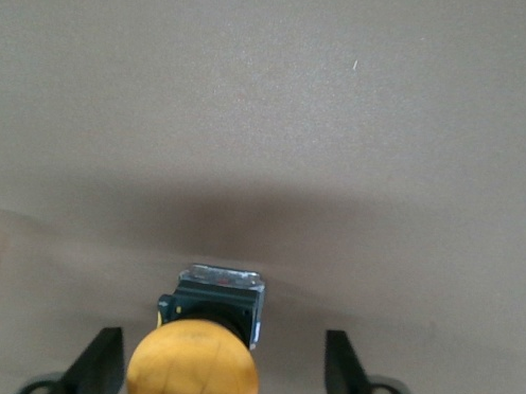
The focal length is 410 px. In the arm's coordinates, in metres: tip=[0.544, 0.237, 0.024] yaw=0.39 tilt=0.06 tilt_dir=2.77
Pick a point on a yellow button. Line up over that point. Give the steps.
Yellow button: pixel (192, 383)
Where the gripper would land: (228, 345)
Gap right in the picture ~ -0.006 m
Gap up in the picture ~ 0.009 m (measured parallel to the ground, though from here the point appears below the landing spot)
Picture right, in the arm's axes = (cos(yaw), sin(yaw)) = (cos(0.39), sin(0.39)) = (0.925, 0.380)
Picture up, in the arm's axes = (-sin(yaw), cos(yaw)) = (-0.380, 0.925)
Move = gap right * picture right + gap up * picture up = -0.006 * (0.925, 0.380) + 0.009 * (-0.380, 0.925) = (-0.009, 0.006) m
New position = tip + move = (0.544, 0.237) + (-0.009, 0.006) = (0.535, 0.243) m
Length of the move = sqrt((-0.009)**2 + 0.006**2) = 0.011 m
Already lined up (within 0.02 m)? 0.011 < 0.02, so yes
